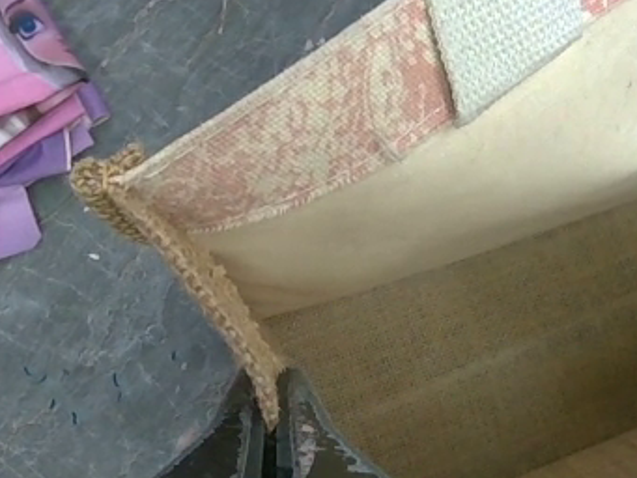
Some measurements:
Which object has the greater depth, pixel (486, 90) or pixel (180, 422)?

pixel (180, 422)

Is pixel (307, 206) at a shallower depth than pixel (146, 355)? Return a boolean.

true

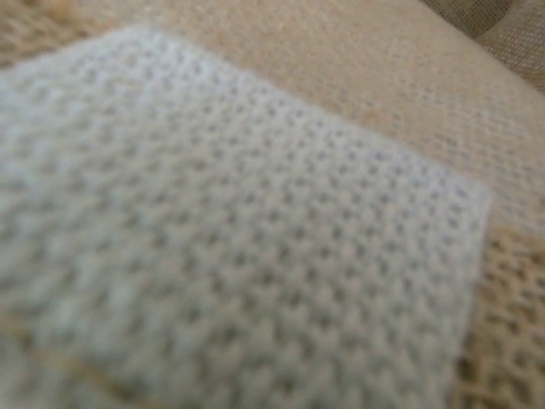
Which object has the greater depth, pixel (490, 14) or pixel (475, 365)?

pixel (490, 14)

